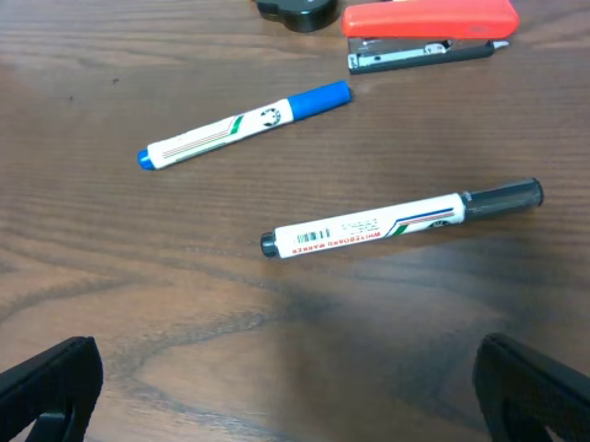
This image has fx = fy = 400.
closest to lens, the surface at 325,337 or the surface at 327,183: the surface at 325,337
depth reading for the surface at 331,349: 0.185 m
Distance (the surface at 327,183, the surface at 173,345): 0.120 m
distance between the surface at 435,145 and the surface at 331,349: 0.130 m
